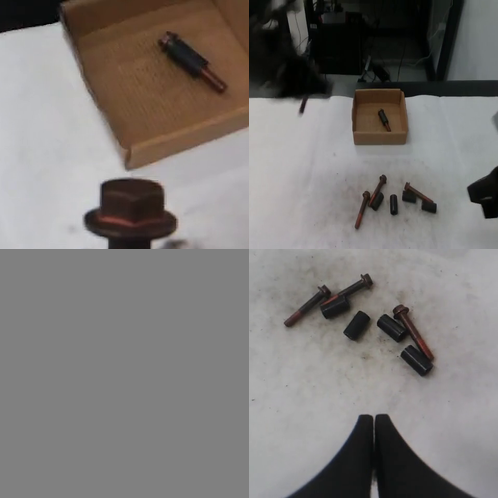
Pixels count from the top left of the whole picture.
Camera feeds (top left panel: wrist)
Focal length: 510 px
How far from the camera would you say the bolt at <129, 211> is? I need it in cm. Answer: 10.0 centimetres.
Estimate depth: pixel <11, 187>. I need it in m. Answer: 0.388 metres.
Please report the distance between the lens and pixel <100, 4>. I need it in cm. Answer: 42.7 centimetres.
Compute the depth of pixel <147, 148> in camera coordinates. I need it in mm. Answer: 376 millimetres.
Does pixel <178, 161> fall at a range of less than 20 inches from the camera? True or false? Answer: True.
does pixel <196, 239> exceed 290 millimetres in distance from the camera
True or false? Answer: True.
